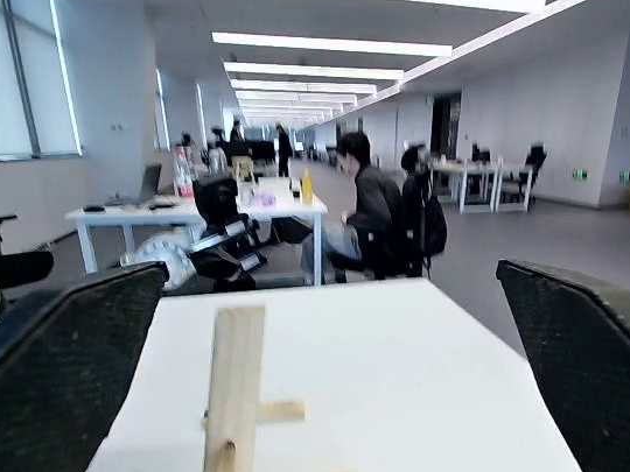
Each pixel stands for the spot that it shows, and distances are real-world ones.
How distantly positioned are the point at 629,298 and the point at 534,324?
0.068 ft

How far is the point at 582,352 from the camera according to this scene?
0.214 ft

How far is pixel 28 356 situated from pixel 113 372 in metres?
0.024

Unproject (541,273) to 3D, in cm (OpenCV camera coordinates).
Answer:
(5.0, 0.8, 7.7)

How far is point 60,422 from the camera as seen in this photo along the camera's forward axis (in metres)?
0.063

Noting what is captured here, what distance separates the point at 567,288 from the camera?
6.7 cm

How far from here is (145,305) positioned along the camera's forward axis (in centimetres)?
8.9

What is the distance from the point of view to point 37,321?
0.196ft

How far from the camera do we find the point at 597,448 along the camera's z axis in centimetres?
6.1

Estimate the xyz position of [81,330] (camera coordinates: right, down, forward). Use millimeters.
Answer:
(-44, 18, 68)

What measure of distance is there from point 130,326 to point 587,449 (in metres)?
0.098

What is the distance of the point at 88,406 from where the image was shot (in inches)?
2.76

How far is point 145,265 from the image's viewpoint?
9.5 cm

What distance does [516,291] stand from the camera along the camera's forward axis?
8.8cm

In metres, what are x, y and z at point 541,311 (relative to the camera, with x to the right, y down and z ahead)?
(0.050, 0.017, 0.076)
